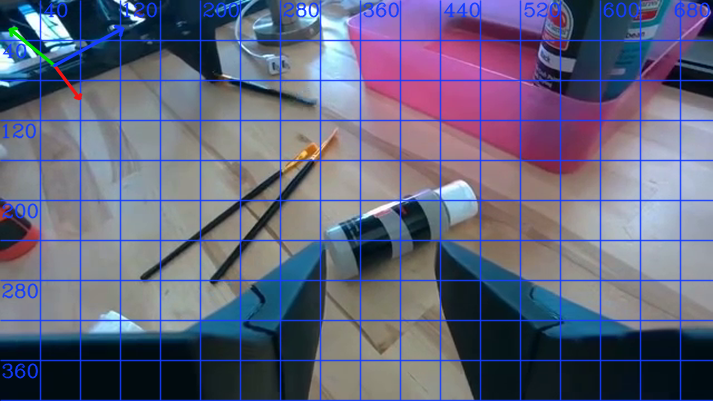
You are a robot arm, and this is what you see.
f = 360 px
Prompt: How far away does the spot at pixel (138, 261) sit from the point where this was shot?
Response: About 265 mm

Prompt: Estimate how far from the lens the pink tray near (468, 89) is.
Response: About 284 mm

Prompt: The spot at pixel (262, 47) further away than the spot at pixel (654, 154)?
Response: Yep

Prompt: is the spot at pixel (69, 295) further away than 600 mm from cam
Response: Nope

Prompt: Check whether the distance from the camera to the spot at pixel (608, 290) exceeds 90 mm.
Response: Yep

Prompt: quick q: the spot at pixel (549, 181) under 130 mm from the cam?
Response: Nope

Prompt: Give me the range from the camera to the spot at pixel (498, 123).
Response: About 283 mm

